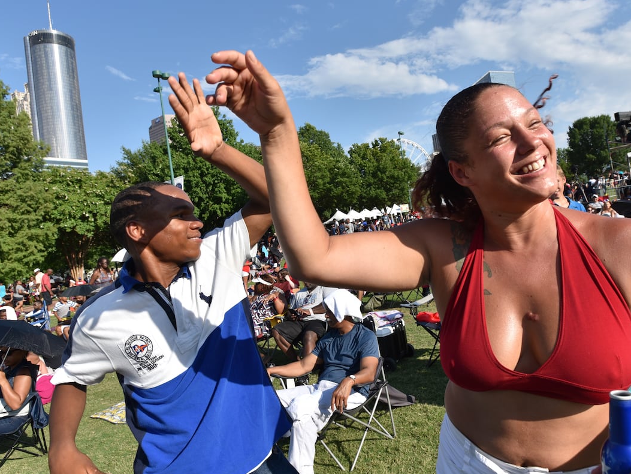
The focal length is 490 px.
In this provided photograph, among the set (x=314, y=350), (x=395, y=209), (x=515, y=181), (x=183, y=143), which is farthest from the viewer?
(x=395, y=209)

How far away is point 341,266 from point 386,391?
13.9 feet

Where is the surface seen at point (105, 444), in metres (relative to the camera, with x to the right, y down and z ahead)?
(-2.61, 2.59, 6.53)

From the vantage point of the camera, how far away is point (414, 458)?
457 centimetres

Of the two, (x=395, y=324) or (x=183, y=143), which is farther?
(x=183, y=143)

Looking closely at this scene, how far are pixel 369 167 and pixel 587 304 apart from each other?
5170 cm

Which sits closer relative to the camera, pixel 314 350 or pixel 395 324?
pixel 314 350

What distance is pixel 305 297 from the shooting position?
864cm

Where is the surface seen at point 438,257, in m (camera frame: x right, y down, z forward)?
(0.43, 0.07, 1.66)

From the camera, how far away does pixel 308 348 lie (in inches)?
230

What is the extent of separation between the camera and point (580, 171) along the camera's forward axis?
73.6 metres

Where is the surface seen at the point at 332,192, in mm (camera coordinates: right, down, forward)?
(1852, -4497, 49472)

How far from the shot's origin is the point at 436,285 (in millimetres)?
1678

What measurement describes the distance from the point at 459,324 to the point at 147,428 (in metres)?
1.42

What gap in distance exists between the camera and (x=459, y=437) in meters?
1.61

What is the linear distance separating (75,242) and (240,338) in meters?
35.7

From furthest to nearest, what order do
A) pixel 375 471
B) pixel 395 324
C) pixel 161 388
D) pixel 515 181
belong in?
1. pixel 395 324
2. pixel 375 471
3. pixel 161 388
4. pixel 515 181

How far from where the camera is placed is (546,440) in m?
1.42

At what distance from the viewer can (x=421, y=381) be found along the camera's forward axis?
21.7 ft

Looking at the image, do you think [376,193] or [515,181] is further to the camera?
[376,193]

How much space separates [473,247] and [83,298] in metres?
17.1

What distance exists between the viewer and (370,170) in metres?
52.2

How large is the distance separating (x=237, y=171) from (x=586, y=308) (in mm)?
1412
